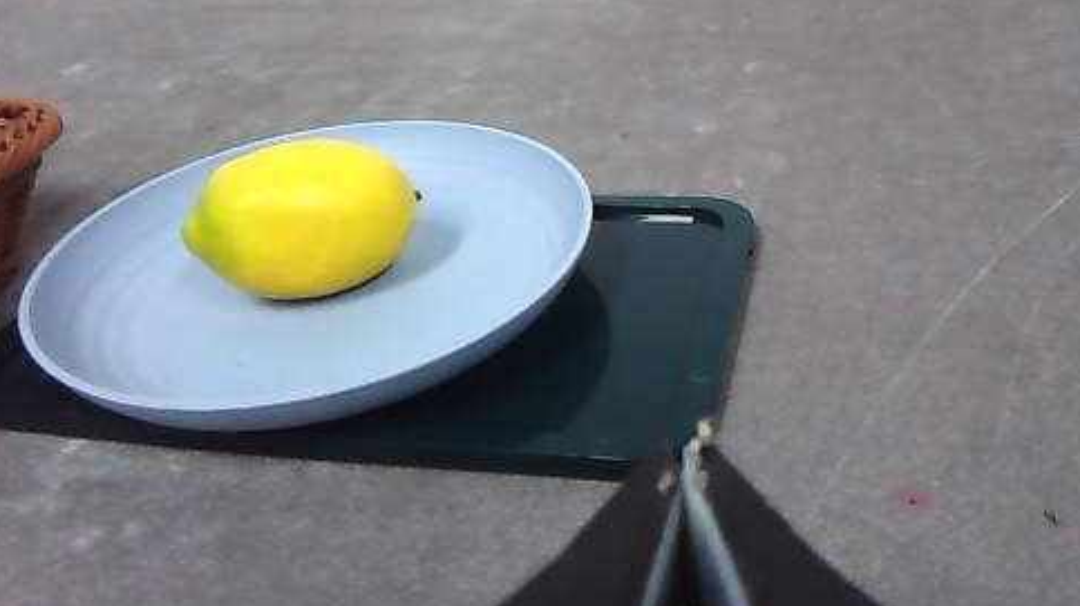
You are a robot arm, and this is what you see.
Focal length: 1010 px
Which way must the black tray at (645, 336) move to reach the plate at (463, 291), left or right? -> left
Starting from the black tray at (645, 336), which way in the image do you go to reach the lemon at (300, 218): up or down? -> up
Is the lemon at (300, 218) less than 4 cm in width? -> no
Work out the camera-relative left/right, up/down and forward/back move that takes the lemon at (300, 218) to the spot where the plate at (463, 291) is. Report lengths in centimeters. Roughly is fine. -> 5 cm right, 3 cm down and 3 cm forward
